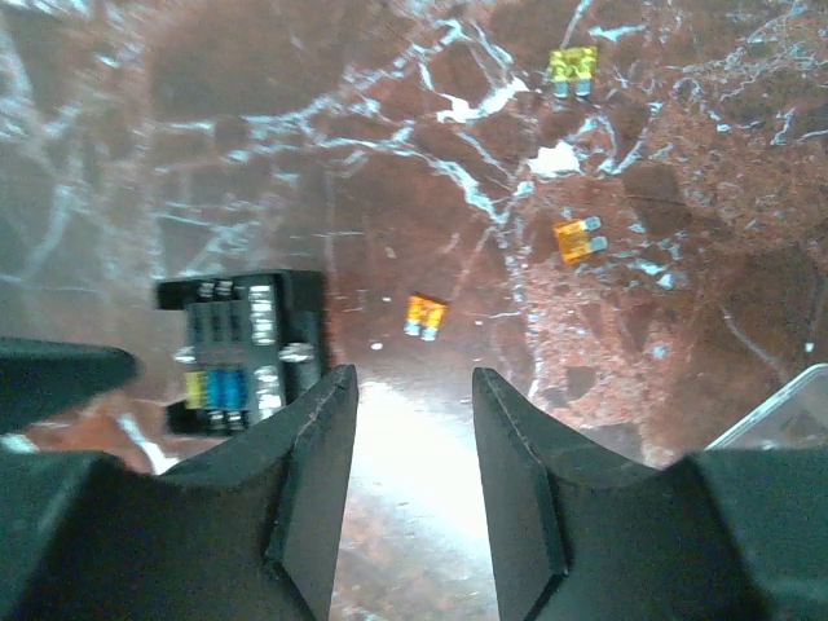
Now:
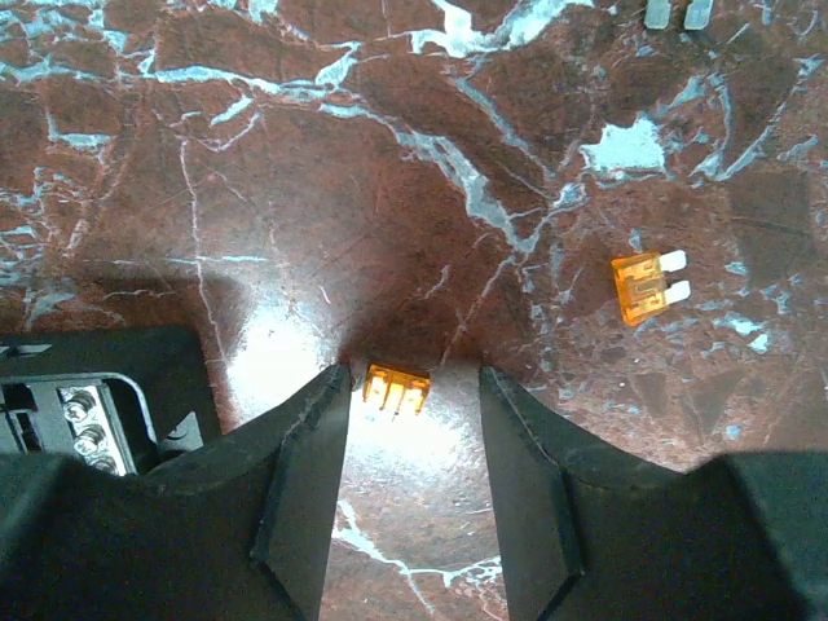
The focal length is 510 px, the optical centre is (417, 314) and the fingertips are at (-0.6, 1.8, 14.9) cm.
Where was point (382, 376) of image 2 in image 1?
[419, 303]
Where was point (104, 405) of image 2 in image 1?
[271, 297]
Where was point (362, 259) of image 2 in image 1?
[411, 231]
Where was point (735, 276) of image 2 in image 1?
[637, 233]
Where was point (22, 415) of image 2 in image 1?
[235, 303]
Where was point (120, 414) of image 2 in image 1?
[278, 298]
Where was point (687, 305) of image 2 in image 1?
[607, 254]
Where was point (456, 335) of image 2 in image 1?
[462, 276]
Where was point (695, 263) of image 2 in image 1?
[607, 225]
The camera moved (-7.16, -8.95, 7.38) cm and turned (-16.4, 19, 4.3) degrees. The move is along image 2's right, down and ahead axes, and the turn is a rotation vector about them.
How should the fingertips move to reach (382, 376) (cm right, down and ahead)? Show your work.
In image 1: (419, 303)
Lens distortion: small
Corrected for the turn = (419, 303) rotated by (16.4, -19, -4.3) degrees = (231, 152)
Parallax in y = 152 - 376 = -224 px
Pixels from centre = 152 - 314 = -162 px
Depth = (focal length * move down - pixels from centre * move ahead) / parallax = (510 * (-8.95) - (-162) * 7.38) / (-224) = (-4564.5 - (-1195.56)) / (-224) = -3368.94 / (-224) = 15.0 cm
Right of the camera = (x - centre x) * depth / focal length = (382 - 417) * 15.0 / 510 = -1.0 cm
Down from the camera = (y - centre y) * depth / focal length = (376 - 314) * 15.0 / 510 = 1.8 cm
From the fingertips = (right, down, depth) - fingertips = (-1.0, 1.8, 15.0) - (-0.6, 1.8, 14.9) = (-0.4, 0.0, 0.1) cm
Between the fingers? yes
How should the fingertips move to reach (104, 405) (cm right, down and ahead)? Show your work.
In image 1: (271, 297)
Lens distortion: small
Corrected for the turn = (271, 297) rotated by (16.4, -19, -4.3) degrees = (36, 148)
Parallax in y = 148 - 405 = -257 px
Pixels from centre = 148 - 314 = -166 px
Depth = (focal length * move down - pixels from centre * move ahead) / parallax = (510 * (-8.95) - (-166) * 7.38) / (-257) = (-4564.5 - (-1225.08)) / (-257) = -3339.42 / (-257) = 13.0 cm
Right of the camera = (x - centre x) * depth / focal length = (104 - 417) * 13.0 / 510 = -8.0 cm
Down from the camera = (y - centre y) * depth / focal length = (405 - 314) * 13.0 / 510 = 2.3 cm
From the fingertips = (right, down, depth) - fingertips = (-8.0, 2.3, 13.0) - (-0.6, 1.8, 14.9) = (-7.4, 0.5, -1.9) cm
Between the fingers? no
